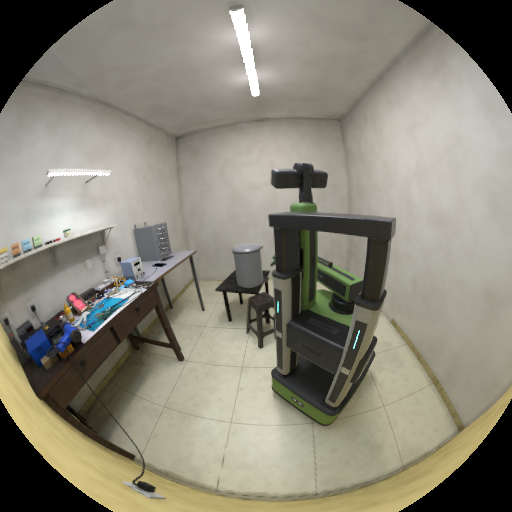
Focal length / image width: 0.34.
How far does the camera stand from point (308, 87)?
1217 mm

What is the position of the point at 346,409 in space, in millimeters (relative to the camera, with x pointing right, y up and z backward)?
(575, -976, -713)

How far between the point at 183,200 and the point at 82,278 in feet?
6.491

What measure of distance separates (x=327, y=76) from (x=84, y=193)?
2.429 meters

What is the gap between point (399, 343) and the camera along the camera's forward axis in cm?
108.4

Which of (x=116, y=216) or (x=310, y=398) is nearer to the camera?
(x=310, y=398)

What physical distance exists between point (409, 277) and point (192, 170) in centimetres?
305.5

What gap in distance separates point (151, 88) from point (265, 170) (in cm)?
183.7

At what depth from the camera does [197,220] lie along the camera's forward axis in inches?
103.75

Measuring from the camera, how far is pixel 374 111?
1105 mm

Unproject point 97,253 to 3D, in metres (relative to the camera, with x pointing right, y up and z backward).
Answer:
(-1.345, 0.021, -1.073)

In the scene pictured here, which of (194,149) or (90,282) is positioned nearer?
(90,282)

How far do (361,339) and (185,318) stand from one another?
193.6cm

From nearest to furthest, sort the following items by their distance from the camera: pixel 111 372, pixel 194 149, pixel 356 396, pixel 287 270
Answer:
pixel 287 270 < pixel 356 396 < pixel 111 372 < pixel 194 149

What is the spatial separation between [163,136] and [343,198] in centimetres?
282.7

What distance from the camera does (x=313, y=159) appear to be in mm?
2196

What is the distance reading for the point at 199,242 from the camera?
2743 mm

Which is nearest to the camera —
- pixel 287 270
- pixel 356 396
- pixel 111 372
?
pixel 287 270

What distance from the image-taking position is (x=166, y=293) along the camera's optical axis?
2029 millimetres

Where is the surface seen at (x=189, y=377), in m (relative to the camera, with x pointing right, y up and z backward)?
(-0.527, -0.962, -1.100)

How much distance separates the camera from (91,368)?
0.428 m

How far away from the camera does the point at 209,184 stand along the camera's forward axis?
244.8 centimetres

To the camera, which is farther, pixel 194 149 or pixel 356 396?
pixel 194 149
